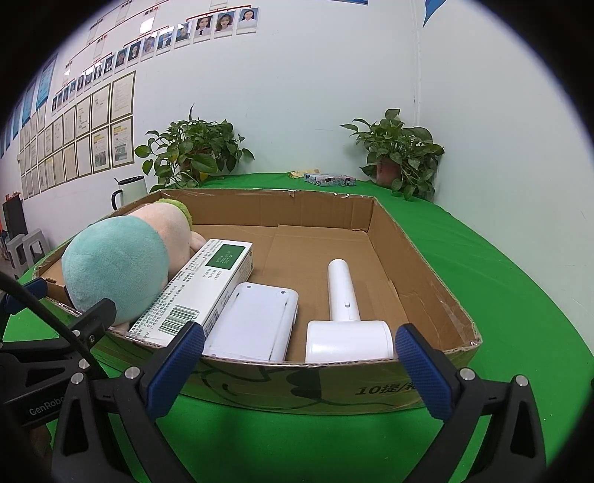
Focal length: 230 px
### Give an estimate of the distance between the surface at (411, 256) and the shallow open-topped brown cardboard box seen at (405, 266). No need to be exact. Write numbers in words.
Two centimetres.

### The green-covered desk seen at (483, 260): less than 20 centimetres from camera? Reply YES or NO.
NO.

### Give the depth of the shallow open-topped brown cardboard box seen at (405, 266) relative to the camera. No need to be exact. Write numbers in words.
Twenty-seven centimetres.

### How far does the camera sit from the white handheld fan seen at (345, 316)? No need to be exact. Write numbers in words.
Twenty centimetres.

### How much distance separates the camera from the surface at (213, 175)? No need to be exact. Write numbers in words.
One hundred ten centimetres.

